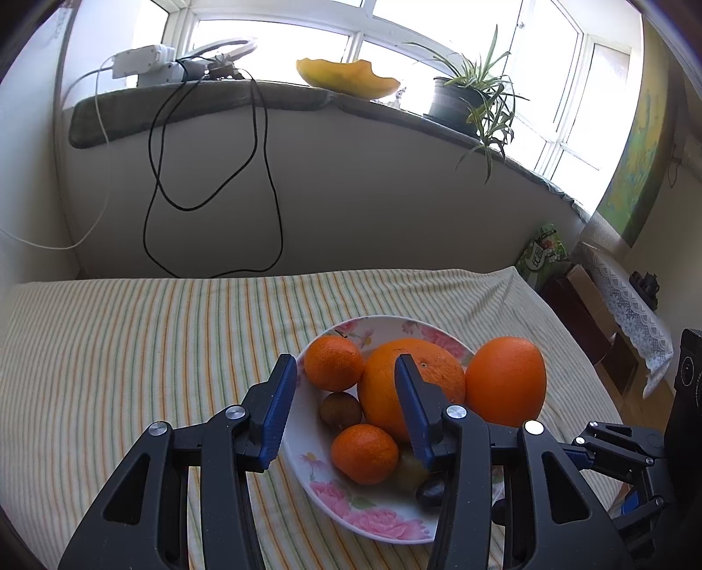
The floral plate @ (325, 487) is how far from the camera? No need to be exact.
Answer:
About 12 cm
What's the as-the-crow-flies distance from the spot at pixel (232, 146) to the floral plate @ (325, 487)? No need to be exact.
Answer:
About 40 cm
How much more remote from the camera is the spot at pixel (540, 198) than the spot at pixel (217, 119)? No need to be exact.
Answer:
About 30 cm
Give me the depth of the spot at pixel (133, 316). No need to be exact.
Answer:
About 19 cm
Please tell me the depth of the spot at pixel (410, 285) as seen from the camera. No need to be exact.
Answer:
About 32 cm
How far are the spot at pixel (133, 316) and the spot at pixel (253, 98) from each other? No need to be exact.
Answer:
About 31 cm
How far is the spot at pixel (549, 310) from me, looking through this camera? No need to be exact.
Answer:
About 35 cm
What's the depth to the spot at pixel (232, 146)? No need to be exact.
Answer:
About 32 cm
